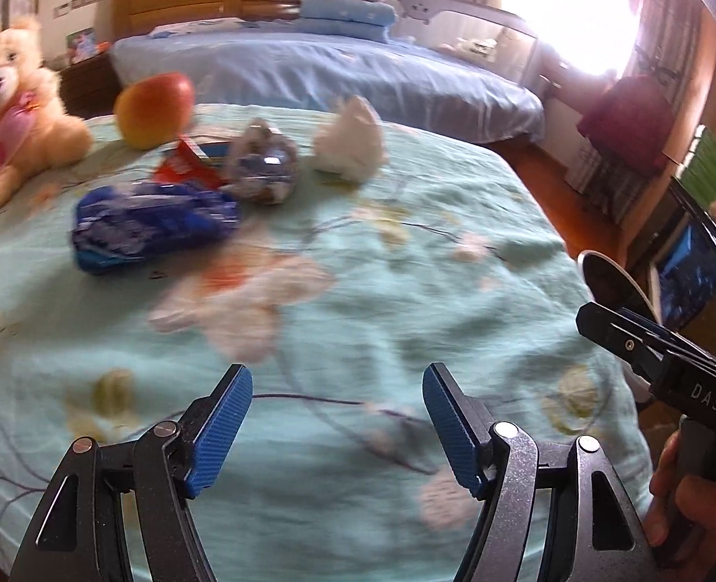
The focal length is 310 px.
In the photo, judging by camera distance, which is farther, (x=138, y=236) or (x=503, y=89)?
(x=503, y=89)

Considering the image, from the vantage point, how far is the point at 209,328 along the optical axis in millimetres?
145

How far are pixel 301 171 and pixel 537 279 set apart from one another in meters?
0.22

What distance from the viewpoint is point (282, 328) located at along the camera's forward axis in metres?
0.15

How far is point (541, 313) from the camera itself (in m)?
0.20

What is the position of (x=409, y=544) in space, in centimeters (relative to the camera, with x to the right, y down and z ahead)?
(2.4, 10.6, 9.7)

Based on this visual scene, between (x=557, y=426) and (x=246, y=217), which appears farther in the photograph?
(x=246, y=217)

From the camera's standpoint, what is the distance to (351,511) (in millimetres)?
104

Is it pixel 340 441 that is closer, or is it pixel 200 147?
pixel 340 441

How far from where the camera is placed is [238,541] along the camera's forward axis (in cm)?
8.5

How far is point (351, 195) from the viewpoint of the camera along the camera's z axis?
242mm

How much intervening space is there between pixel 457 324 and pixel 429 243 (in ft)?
0.24

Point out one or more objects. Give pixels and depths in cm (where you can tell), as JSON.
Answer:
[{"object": "blue crinkled wrapper", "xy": [148, 227], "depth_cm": 13.7}, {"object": "apple", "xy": [156, 111], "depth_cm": 21.5}, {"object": "silvery crumpled wrapper", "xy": [264, 164], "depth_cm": 20.0}, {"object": "teddy bear", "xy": [12, 108]}, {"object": "teal floral blanket", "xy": [400, 280], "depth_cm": 19.3}, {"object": "white tissue wad", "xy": [350, 141], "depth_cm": 22.7}]

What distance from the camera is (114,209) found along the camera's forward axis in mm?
123

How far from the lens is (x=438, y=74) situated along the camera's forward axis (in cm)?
66.7

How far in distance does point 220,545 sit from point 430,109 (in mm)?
838

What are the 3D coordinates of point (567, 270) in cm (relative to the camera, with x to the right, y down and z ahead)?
(19.3, -1.8, 23.9)

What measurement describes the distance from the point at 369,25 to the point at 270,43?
51.03 inches
